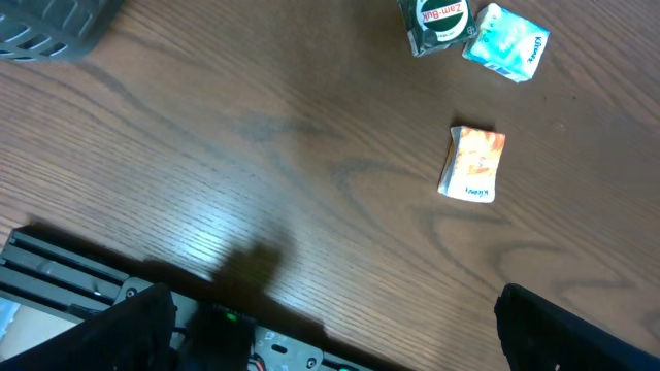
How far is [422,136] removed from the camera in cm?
36.1

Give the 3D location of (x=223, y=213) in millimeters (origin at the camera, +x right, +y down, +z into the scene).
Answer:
(-108, 27, 331)

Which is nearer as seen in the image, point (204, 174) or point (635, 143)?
point (204, 174)

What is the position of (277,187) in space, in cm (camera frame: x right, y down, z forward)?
(-5.5, 0.1, 33.9)

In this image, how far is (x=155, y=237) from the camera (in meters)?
0.323

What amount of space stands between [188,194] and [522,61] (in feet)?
1.193

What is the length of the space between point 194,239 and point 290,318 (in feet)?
0.421

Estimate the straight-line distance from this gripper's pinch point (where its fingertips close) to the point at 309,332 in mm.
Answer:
288

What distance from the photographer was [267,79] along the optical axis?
32.9cm

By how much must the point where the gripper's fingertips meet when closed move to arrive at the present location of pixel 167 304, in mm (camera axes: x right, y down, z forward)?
(-46, 0, -1)

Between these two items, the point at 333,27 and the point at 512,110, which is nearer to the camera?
the point at 333,27

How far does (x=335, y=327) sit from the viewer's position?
1.181 feet

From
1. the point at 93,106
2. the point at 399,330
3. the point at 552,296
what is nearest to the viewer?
the point at 93,106

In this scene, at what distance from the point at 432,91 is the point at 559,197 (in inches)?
7.97

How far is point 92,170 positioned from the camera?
31.0 centimetres

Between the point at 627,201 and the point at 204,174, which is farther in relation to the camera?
the point at 627,201

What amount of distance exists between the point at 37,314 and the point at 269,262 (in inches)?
8.26

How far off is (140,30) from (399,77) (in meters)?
0.254

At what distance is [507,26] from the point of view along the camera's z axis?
0.335m

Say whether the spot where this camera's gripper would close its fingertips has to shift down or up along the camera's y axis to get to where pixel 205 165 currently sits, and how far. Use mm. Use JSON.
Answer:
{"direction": "up", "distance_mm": 54}

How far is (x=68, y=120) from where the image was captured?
30.3 cm

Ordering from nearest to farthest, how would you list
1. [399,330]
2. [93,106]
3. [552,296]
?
[93,106]
[399,330]
[552,296]

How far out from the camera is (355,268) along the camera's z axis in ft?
1.178

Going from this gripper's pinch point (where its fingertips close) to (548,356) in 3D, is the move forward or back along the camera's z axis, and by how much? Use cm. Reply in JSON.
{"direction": "back", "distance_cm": 1.9}

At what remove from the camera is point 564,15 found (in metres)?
0.380

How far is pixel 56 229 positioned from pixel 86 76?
14.4 cm

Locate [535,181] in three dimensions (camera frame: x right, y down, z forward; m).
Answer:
(0.238, -0.005, 0.388)
